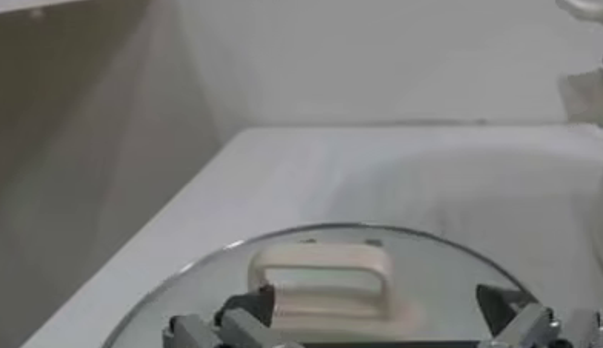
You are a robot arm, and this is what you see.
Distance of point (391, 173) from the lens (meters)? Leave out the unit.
0.543
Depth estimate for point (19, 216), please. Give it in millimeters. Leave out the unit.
874
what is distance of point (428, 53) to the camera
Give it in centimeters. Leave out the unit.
63.4
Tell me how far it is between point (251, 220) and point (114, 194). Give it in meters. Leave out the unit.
0.422
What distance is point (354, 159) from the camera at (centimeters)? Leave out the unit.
58.9
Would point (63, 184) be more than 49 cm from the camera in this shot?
yep
